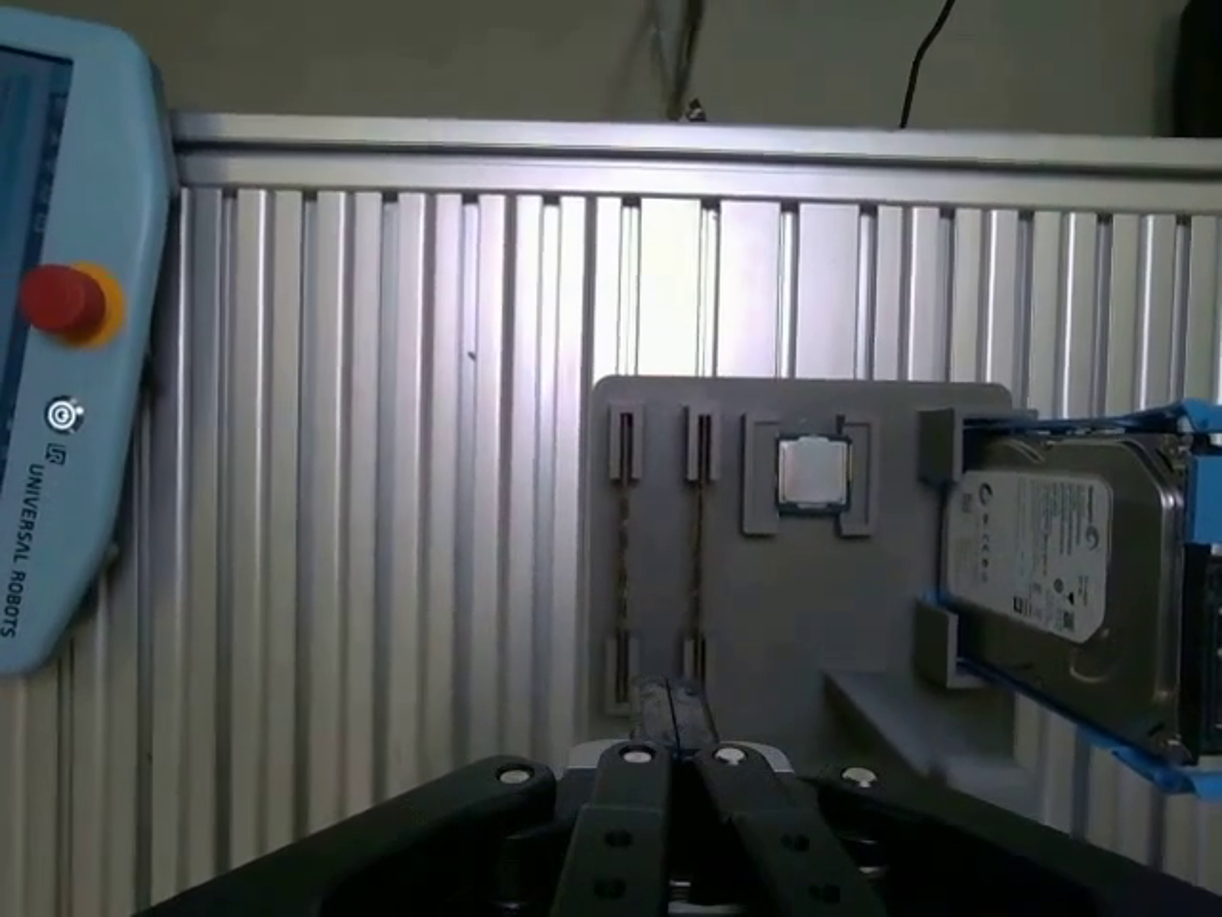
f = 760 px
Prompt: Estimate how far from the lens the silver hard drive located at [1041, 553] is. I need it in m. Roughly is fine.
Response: about 0.28 metres

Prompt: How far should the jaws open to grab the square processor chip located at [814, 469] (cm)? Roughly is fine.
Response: about 3 centimetres

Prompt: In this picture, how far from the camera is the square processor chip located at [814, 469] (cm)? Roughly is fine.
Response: about 36 centimetres

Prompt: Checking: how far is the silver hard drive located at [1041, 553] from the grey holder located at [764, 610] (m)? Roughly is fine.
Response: about 0.13 metres

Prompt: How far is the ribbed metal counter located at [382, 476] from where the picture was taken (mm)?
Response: about 374 millimetres

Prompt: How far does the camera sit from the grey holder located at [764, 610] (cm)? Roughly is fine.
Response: about 37 centimetres

